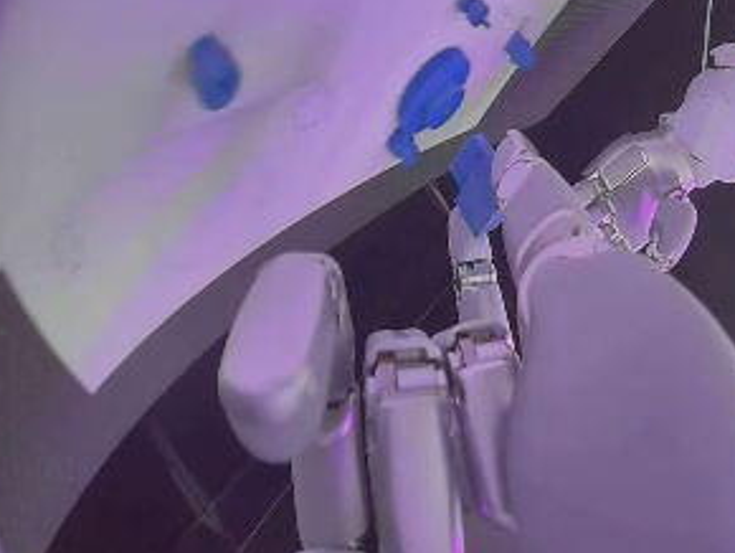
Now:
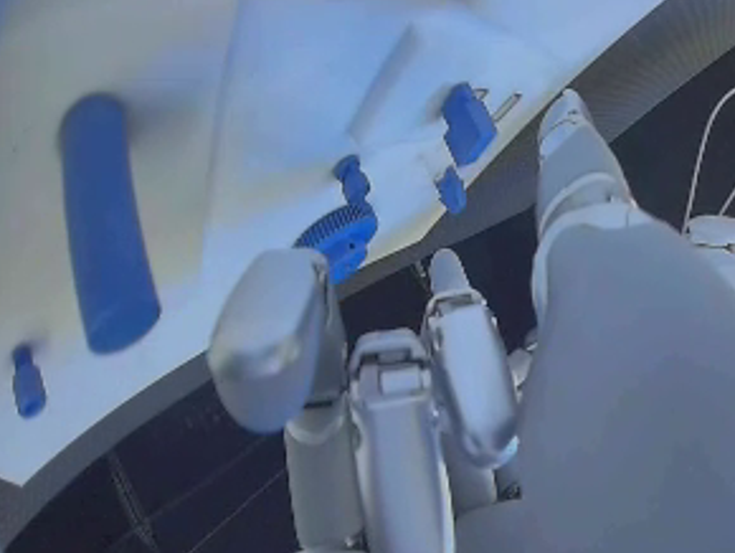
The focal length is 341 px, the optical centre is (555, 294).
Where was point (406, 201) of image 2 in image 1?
[481, 65]
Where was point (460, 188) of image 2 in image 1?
[527, 48]
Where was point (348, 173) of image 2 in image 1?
[471, 2]
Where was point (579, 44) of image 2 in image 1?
out of view
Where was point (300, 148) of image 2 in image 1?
out of view
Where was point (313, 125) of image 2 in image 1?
out of view
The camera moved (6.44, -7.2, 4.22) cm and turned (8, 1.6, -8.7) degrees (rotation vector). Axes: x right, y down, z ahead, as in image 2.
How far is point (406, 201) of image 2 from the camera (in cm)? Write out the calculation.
Same point in image 1: (481, 65)
Lens distortion: too large to triangulate
Depth by eye ≈ 24.4 cm
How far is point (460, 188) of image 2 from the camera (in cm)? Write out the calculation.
Same point in image 1: (527, 48)
Lens distortion: too large to triangulate
Depth by eye ≈ 24.9 cm
